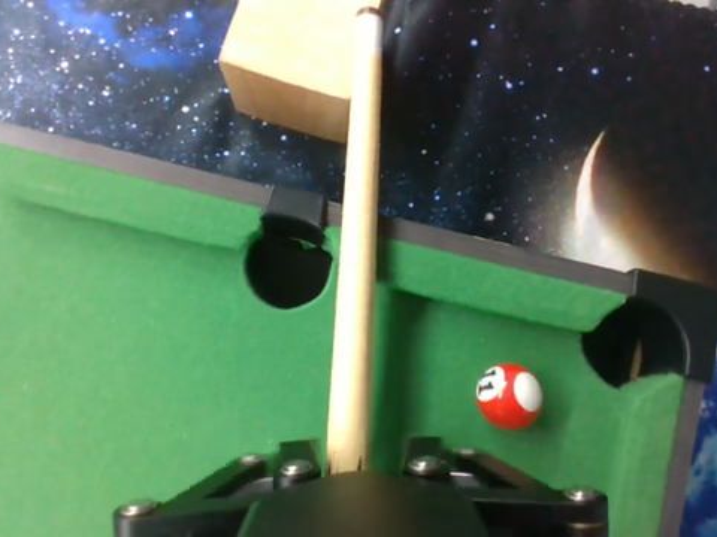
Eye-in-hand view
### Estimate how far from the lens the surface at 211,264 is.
27.6 centimeters

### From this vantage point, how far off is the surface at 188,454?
26.7 centimeters

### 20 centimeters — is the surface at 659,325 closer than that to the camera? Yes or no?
no

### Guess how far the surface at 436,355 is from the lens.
27.4 centimeters

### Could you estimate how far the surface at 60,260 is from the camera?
27.4 centimeters

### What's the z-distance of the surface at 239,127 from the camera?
34.0 centimeters

